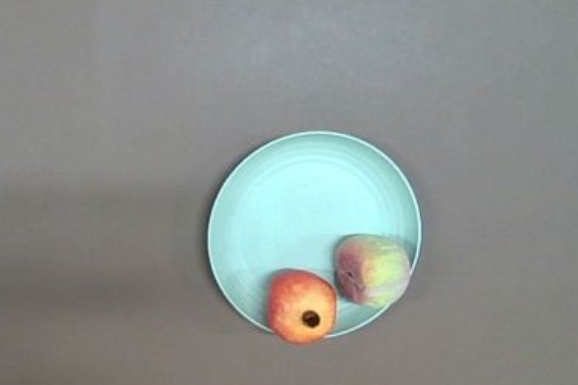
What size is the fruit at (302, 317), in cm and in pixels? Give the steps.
Actual span ~ 7.3 cm
Opposite edges: (302, 271), (302, 343)
Apparent span = 343 - 271 = 72 px
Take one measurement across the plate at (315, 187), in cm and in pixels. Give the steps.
Actual span ~ 22.2 cm
Opposite edges: (210, 261), (405, 178)
Apparent span = sqrt((405 - 210)**2 + (261 - 178)**2) = 212 px
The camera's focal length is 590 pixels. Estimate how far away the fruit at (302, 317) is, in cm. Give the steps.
Depth = focal length * actual span / apparent span = 590 * 7.3 / 72 = 59.8 cm
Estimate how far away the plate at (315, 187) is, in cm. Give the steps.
Depth = focal length * actual span / apparent span = 590 * 22.2 / 212 = 61.8 cm
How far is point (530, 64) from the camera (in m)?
0.60
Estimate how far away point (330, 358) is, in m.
0.68
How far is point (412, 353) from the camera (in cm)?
67.2
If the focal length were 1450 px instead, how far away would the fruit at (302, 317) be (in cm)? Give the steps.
Depth = focal length * actual span / apparent span = 1450 * 7.3 / 72 = 147.0 cm
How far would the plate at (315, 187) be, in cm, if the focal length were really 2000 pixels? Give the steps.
Depth = focal length * actual span / apparent span = 2000 * 22.2 / 212 = 209.4 cm
